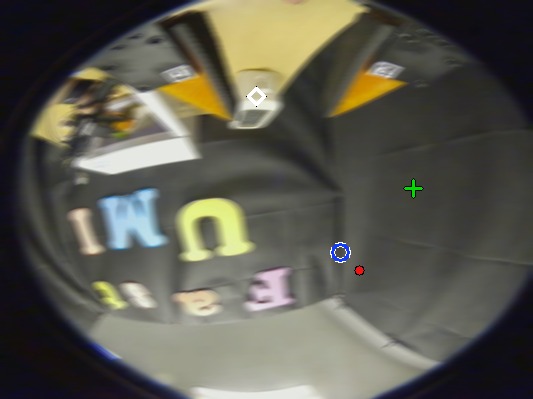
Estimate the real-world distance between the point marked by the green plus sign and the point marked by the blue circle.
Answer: 64.2 centimetres
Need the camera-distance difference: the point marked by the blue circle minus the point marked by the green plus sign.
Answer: 48.3 centimetres
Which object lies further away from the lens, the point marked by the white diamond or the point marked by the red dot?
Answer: the point marked by the red dot
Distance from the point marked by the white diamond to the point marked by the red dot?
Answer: 104.9 centimetres
